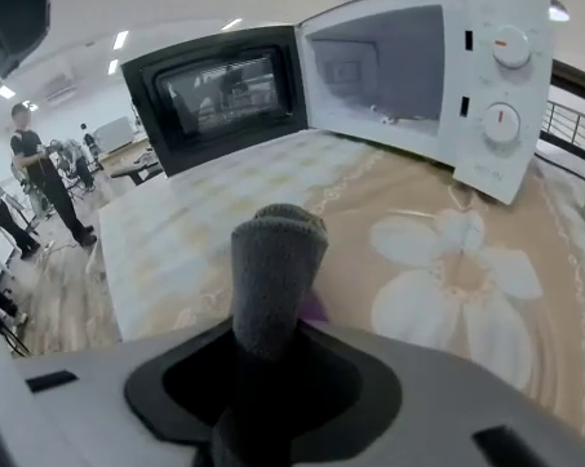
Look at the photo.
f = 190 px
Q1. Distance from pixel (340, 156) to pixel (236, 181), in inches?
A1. 7.0 in

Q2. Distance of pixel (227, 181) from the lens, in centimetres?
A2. 29.4 cm

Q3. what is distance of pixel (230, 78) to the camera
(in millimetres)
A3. 297 mm

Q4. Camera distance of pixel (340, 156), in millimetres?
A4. 315 mm

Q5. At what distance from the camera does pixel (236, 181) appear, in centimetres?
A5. 29.0 cm

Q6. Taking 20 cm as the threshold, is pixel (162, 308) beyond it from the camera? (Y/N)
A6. N

